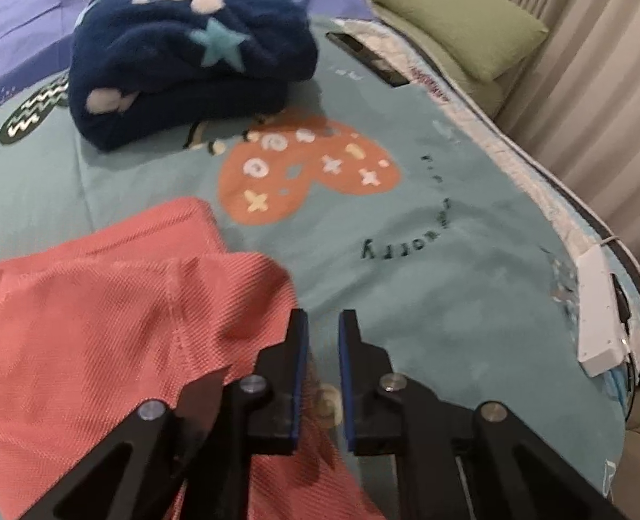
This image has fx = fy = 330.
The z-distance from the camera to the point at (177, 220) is 18.0 cm.
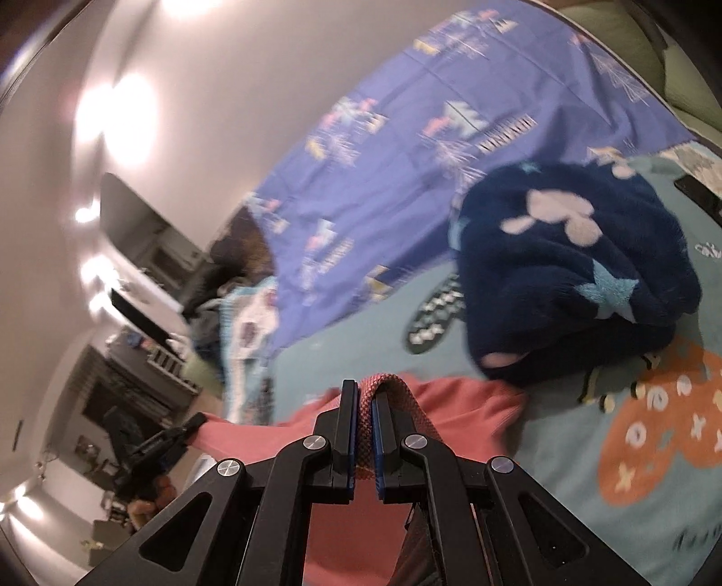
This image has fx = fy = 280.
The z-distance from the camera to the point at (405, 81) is 64.7 cm.
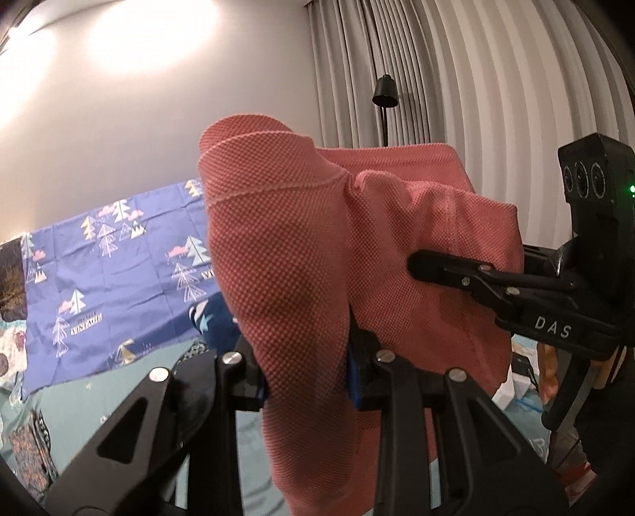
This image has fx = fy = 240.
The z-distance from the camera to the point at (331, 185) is 10.3 cm.
